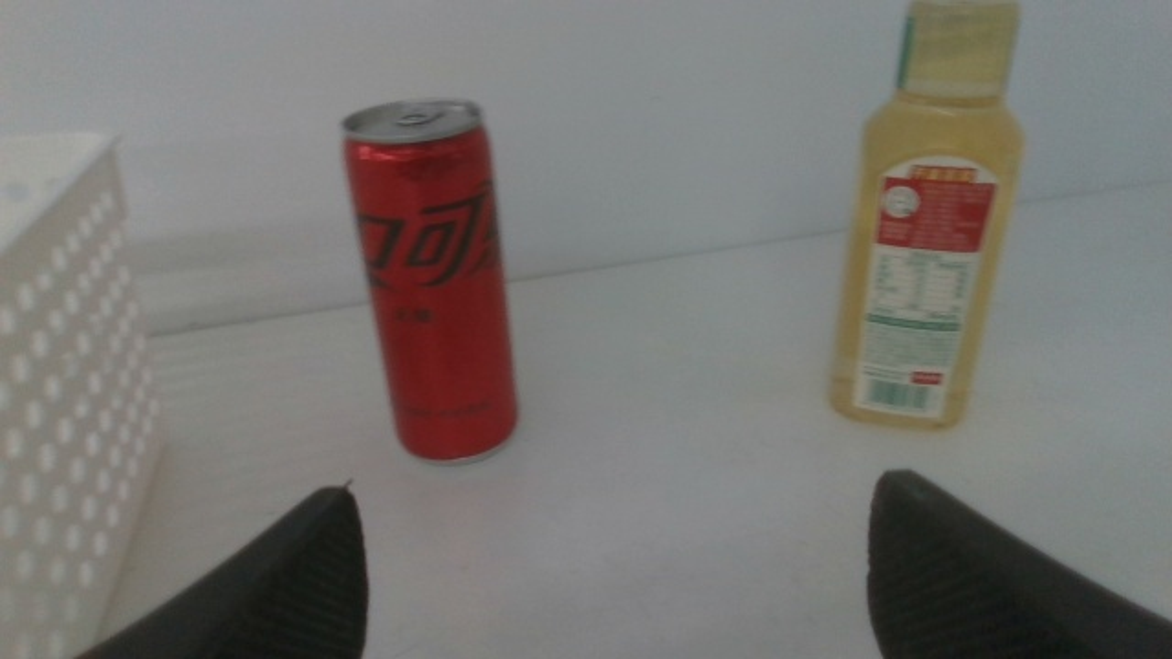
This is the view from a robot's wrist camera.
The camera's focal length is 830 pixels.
What is the distance between the camera and the can at pixel [431, 279]?

322 mm or so.

Compute the real length of the can at pixel [431, 279].

I'd say 153 mm.

Does a 80 mm opening suffice to grasp the can at pixel [431, 279] across its width? (Y/N)

Y

